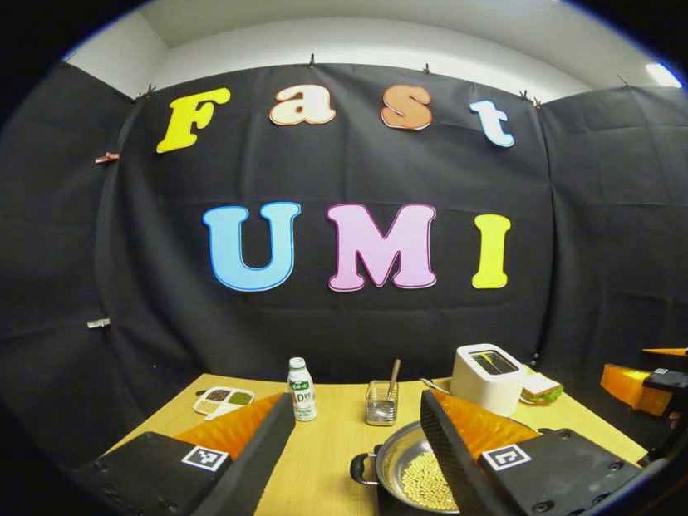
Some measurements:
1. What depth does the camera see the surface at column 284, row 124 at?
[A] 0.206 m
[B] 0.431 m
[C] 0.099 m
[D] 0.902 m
[D]
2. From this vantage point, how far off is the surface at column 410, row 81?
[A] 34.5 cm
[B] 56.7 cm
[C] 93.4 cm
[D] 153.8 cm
[C]
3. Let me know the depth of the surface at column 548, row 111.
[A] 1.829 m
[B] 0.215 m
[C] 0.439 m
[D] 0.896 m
[D]
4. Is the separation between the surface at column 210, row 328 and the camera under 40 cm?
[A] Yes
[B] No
[B]
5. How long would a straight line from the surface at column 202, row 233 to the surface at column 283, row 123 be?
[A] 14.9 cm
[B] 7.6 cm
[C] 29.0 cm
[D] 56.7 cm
[D]
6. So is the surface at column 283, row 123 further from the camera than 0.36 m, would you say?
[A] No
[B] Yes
[B]
